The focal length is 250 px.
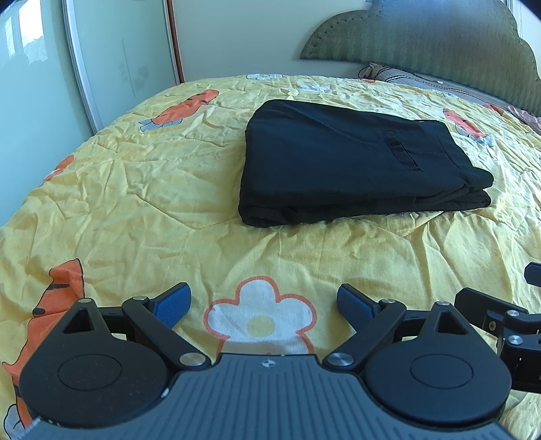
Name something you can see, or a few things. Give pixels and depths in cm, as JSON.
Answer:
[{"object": "black pants", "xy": [351, 165], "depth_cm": 21.6}, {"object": "yellow bedspread", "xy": [135, 202], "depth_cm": 23.2}, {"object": "green padded headboard", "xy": [422, 43], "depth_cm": 94.7}]

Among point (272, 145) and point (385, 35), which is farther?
point (385, 35)

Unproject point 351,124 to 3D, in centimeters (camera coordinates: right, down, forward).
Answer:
(10.6, -12.8, 28.7)

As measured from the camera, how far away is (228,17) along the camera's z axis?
1.063 m

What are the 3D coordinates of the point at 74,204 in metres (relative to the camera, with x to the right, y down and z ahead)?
(-0.231, -0.026, 0.237)

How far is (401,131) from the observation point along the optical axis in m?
0.268

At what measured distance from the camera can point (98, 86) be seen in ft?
2.331

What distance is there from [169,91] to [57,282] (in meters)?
0.623

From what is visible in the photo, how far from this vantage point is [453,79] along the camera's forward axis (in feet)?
3.419

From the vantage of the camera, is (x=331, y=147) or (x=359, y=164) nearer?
(x=359, y=164)

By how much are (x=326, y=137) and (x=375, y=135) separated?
6.7cm

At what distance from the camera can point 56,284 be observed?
0.509 ft

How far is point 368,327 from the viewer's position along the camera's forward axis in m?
0.076

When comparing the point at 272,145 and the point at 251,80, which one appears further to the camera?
the point at 251,80

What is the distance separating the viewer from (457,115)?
43.4 centimetres

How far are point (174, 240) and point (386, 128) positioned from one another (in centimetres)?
27.5

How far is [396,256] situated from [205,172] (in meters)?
0.204

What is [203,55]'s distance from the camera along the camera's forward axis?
1245mm
